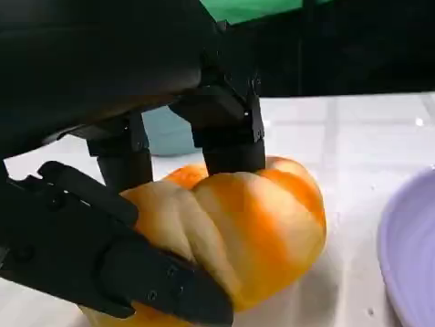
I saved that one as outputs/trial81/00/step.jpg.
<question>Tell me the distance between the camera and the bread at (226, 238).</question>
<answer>Roughly 12.1 centimetres.</answer>
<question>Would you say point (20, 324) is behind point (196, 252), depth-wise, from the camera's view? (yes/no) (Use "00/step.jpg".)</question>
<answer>Yes.</answer>
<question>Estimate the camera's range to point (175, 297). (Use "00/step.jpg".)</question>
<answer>Estimated at 10.1 centimetres.</answer>
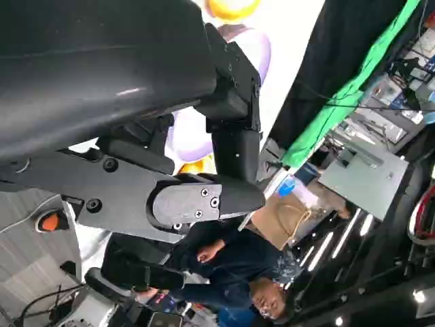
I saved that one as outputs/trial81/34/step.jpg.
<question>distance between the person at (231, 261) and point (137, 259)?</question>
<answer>approx 129.1 centimetres</answer>
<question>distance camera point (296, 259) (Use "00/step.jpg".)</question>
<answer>Close to 12.7 centimetres.</answer>
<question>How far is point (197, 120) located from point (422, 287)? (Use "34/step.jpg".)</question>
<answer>322.3 centimetres</answer>
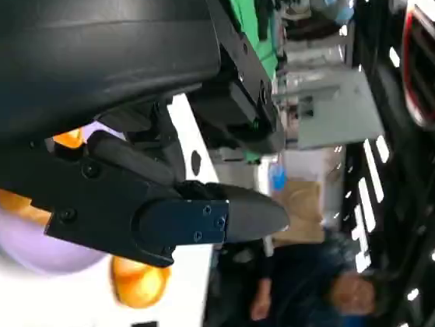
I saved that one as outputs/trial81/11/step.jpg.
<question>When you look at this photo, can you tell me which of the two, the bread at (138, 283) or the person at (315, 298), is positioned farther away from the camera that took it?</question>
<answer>Looks like the person.</answer>
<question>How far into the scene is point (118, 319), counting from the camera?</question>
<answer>It's about 37.3 centimetres away.</answer>
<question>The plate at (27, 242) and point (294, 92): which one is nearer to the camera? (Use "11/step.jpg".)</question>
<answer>It's the plate at (27, 242).</answer>
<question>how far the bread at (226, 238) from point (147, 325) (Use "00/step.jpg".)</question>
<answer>It's about 4.3 centimetres.</answer>
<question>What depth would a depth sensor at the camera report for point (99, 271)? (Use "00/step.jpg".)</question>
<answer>Maybe 8.8 centimetres.</answer>
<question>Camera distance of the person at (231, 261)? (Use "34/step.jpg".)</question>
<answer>It's roughly 159.4 centimetres from the lens.</answer>
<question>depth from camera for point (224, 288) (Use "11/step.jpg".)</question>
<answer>Roughly 157.0 centimetres from the viewpoint.</answer>
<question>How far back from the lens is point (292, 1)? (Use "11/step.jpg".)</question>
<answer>Looks like 115.9 centimetres.</answer>
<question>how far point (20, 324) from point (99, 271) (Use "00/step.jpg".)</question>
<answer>Straight line: 10.9 centimetres.</answer>
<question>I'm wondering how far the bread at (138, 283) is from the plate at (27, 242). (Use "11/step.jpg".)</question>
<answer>15.4 centimetres</answer>
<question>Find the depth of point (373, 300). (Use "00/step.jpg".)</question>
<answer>It's roughly 15.2 centimetres from the lens.</answer>
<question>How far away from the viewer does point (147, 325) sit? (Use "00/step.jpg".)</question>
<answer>The depth is 12.5 centimetres.</answer>
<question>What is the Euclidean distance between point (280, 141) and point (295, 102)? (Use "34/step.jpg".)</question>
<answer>Roughly 19.5 centimetres in a straight line.</answer>
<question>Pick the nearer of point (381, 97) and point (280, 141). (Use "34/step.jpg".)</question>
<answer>That would be point (280, 141).</answer>
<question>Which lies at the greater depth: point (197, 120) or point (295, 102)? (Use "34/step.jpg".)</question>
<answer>Point (295, 102) is more distant.</answer>
